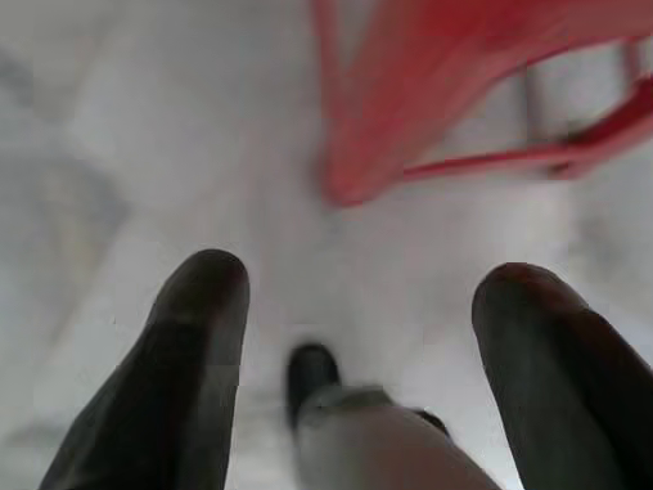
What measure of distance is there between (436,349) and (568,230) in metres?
0.217

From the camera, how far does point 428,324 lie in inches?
24.11

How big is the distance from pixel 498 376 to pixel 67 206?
0.602 metres

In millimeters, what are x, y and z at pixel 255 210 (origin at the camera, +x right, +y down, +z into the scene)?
(-82, -39, 604)

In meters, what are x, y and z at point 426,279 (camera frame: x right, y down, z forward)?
(0.118, 0.042, 0.613)

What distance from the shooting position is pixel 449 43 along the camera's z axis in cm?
27.0

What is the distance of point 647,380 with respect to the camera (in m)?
0.065

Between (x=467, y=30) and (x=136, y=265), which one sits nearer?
(x=467, y=30)

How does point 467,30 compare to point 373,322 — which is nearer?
point 467,30

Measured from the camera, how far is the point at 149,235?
1.962 feet

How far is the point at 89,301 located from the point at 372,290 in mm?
325

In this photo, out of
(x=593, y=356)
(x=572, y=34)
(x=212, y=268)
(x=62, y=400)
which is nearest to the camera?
(x=593, y=356)

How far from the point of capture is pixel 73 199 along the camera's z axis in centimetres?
59.6

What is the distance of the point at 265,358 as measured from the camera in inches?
23.65

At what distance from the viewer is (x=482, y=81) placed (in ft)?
0.926

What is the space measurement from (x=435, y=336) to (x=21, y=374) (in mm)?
481

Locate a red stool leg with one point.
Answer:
(354, 148)

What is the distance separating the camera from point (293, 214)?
60.5 cm
